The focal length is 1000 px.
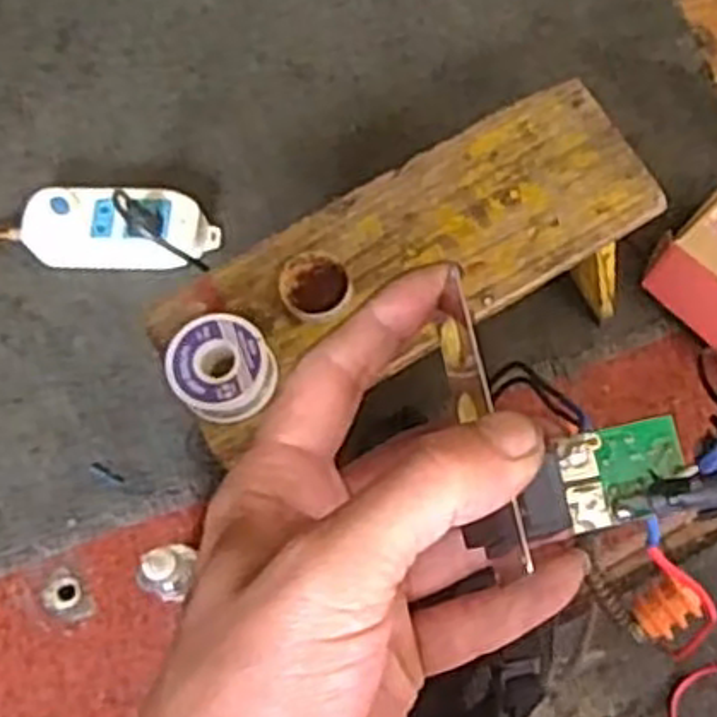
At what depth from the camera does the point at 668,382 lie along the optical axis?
748 mm

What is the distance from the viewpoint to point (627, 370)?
0.75 m

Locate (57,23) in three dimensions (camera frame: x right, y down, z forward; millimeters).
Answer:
(-254, -290, 924)

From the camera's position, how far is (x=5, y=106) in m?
0.90

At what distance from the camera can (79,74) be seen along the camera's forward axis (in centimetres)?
90.5

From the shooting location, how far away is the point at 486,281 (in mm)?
585

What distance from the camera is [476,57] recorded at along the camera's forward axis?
86.3cm

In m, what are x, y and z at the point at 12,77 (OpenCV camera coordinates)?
(-0.287, -0.237, 0.909)

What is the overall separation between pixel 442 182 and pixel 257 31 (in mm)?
357

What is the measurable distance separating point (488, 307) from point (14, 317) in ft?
1.37

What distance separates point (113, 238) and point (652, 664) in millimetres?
527

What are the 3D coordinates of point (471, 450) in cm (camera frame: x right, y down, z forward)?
(2.6, 2.1, 22.2)

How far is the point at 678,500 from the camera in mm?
233

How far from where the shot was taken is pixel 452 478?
0.22 metres

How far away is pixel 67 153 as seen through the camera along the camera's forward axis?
881mm

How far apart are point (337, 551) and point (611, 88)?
0.72 m

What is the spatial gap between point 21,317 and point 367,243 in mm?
346

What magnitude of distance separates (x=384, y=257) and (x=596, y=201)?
13.4 cm
